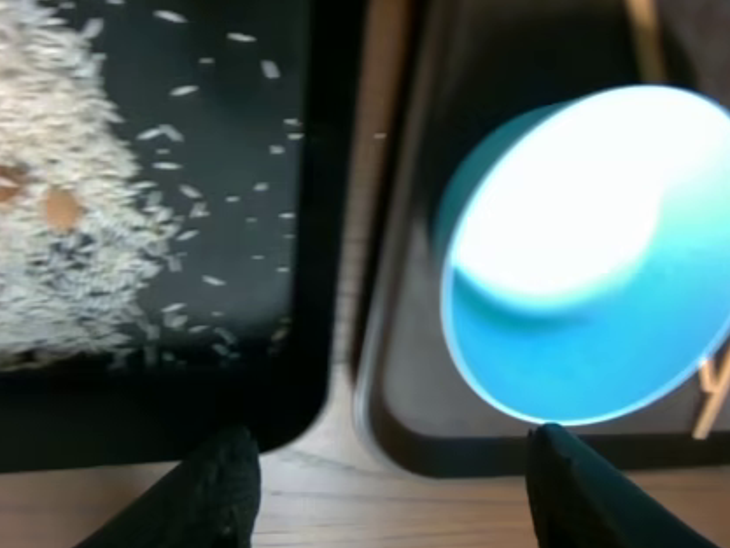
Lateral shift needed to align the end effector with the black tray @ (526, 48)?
right: 2.0 inches
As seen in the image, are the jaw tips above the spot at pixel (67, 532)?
yes
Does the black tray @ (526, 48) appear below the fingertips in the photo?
no
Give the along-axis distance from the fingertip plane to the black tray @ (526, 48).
5.6 inches
